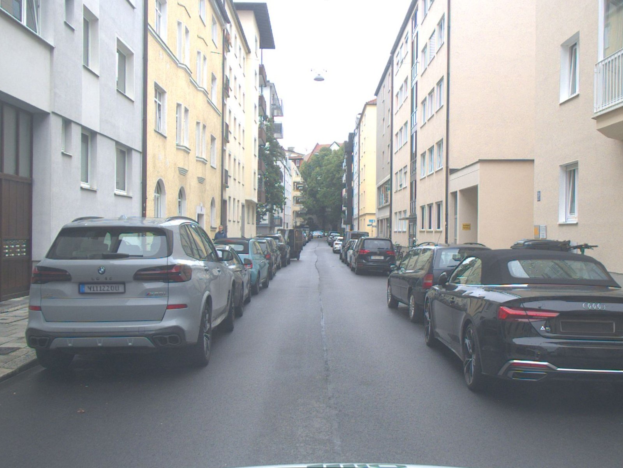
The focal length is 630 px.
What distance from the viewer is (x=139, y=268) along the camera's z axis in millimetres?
6795

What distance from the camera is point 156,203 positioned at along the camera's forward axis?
2248 centimetres

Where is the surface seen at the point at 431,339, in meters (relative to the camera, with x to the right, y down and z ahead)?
(1.77, 1.48, 9.21)

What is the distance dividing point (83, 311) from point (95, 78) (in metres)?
10.5

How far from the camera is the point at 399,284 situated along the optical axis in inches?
525

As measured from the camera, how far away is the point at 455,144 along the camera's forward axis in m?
27.3

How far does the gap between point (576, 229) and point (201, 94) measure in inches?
821

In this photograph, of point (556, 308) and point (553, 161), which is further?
point (553, 161)

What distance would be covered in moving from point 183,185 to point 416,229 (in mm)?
14761

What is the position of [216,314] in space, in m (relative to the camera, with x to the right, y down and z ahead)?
(-1.25, 1.02, 8.35)

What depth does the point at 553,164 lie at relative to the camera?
15.7 m

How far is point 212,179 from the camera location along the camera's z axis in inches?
1360

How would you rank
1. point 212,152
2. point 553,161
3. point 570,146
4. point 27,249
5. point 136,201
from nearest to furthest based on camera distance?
point 27,249 < point 570,146 < point 553,161 < point 136,201 < point 212,152

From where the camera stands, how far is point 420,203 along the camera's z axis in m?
35.1

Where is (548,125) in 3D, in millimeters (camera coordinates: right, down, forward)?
(6095, -2656, 16065)

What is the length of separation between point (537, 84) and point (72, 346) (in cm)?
1417

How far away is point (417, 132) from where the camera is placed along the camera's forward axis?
1420 inches

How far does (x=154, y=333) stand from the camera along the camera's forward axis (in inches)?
265

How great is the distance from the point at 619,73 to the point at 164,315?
8835mm

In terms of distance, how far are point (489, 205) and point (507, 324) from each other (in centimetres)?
1738

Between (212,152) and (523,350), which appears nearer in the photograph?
(523,350)

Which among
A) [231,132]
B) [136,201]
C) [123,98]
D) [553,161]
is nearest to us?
[553,161]

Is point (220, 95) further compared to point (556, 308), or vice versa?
point (220, 95)
